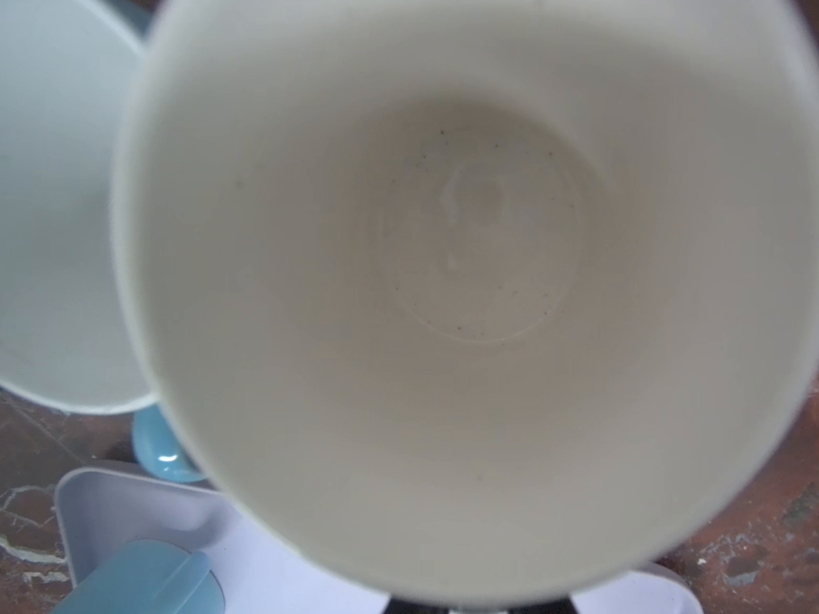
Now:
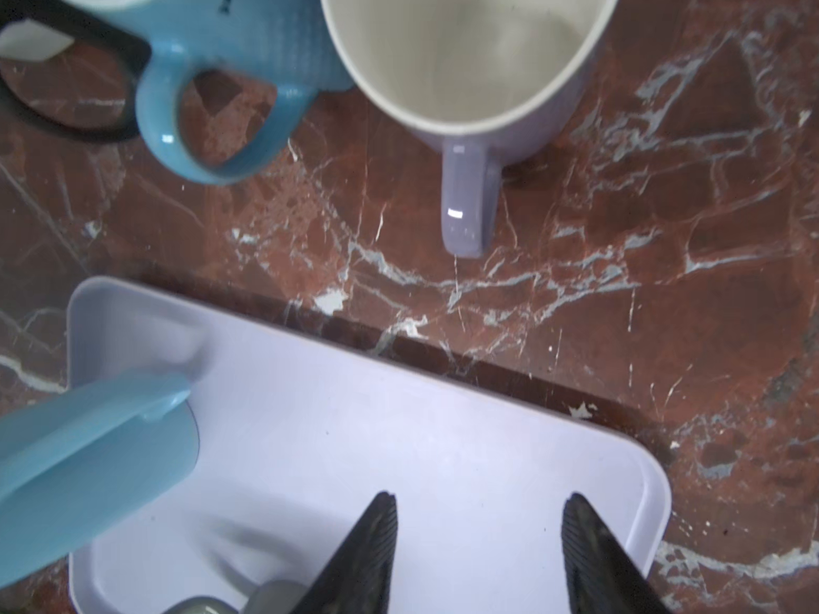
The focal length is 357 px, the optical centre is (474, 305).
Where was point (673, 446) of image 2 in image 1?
[700, 562]
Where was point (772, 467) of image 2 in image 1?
[792, 572]
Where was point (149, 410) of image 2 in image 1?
[170, 597]
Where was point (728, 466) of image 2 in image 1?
[752, 574]
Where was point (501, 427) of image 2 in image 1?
hidden
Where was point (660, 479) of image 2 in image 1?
[693, 604]
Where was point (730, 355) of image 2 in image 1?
[752, 484]
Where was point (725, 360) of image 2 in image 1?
[748, 489]
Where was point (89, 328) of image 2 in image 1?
[80, 509]
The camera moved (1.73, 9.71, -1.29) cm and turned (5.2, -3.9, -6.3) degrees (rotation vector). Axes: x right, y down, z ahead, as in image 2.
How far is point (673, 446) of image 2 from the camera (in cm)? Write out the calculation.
Match in image 1: (700, 562)
Lens distortion: small, but non-square pixels can throw off triangulation
Depth ≈ 19.2 cm
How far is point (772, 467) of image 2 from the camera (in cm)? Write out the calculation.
Match in image 1: (792, 572)
Lens distortion: small, but non-square pixels can throw off triangulation
Depth ≈ 18.6 cm
